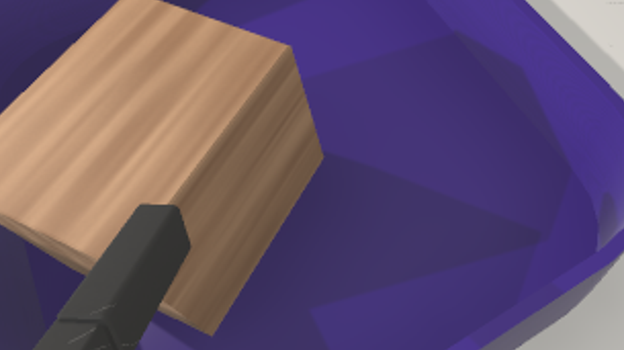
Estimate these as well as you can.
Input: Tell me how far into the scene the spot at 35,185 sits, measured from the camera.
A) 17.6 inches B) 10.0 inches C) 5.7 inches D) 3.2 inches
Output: C
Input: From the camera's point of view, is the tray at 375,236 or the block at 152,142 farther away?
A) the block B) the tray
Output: B
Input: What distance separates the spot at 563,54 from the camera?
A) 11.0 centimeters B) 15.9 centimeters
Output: B
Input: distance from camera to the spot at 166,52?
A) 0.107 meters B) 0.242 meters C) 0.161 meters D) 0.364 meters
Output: C
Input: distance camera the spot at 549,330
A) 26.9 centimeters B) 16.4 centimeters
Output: B
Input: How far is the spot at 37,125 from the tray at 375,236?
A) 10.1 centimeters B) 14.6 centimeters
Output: A
